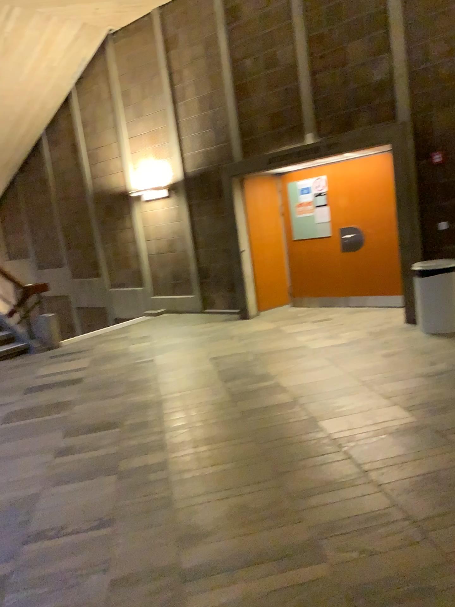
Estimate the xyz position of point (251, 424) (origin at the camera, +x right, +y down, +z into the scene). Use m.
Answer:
(0.18, 0.91, 3.60)

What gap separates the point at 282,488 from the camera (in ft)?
8.87

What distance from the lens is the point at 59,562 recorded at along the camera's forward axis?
2.31 meters

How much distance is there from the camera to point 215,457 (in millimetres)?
3160

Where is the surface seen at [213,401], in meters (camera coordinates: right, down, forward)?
(-0.11, 0.86, 4.17)

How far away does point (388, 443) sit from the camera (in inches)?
120

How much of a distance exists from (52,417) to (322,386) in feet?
7.50

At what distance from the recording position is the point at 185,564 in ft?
7.20

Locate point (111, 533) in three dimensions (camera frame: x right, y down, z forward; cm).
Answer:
(-57, 117, 249)

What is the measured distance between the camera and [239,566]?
2133mm

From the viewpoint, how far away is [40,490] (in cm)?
301

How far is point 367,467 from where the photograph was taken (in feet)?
9.22

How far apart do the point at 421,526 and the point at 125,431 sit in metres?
2.22

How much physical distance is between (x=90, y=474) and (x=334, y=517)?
5.14 ft

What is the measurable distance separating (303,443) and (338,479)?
49 cm

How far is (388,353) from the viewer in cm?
488
